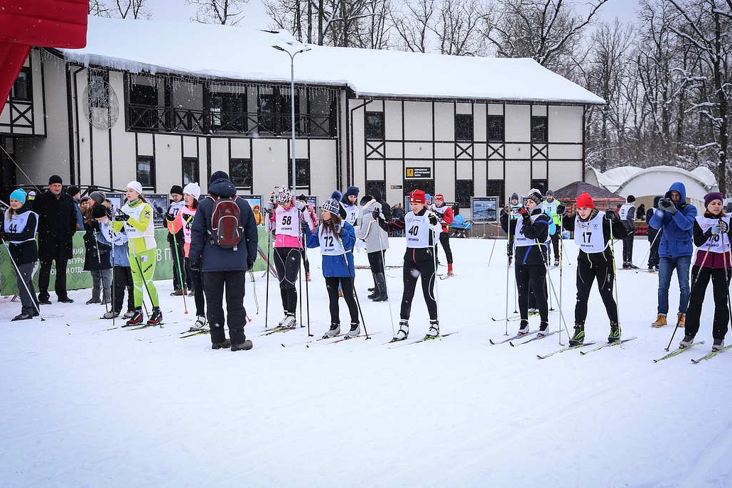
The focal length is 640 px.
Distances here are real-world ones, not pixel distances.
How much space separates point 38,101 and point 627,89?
38.3 meters

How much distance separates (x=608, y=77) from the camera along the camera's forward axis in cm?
4526

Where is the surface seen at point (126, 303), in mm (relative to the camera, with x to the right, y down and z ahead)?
(-3956, 988, 10668)

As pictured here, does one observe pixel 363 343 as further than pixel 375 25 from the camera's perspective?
No

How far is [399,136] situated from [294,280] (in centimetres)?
2255

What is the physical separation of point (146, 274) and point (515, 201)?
18.5 ft

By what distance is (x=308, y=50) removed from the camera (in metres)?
27.9

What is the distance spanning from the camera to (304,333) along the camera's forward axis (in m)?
7.97

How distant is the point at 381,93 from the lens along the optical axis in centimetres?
2809

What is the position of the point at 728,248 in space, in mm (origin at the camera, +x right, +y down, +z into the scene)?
(3841, 53, 6770)

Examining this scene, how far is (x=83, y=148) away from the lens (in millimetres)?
23502

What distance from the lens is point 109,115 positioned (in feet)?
78.9

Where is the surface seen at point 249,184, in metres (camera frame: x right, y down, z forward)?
(-5.09, -2.62, 28.22)

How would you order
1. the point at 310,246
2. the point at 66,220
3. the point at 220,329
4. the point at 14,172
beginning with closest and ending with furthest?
the point at 220,329
the point at 310,246
the point at 66,220
the point at 14,172

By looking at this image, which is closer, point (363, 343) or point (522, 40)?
point (363, 343)

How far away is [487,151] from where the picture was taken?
1244 inches

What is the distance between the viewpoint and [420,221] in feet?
24.9

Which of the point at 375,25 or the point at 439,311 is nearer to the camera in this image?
the point at 439,311

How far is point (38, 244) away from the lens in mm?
10625

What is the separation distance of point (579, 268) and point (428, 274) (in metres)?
1.73

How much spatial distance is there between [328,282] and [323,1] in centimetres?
3176

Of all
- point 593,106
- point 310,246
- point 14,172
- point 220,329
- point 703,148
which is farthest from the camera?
point 593,106

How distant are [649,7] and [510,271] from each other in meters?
28.9
